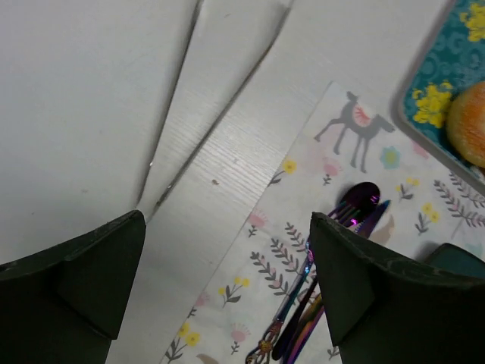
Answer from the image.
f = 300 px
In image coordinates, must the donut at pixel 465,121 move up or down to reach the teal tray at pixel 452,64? Up.
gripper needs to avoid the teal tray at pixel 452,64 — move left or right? Left.
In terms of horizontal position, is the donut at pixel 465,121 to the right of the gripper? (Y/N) Y.
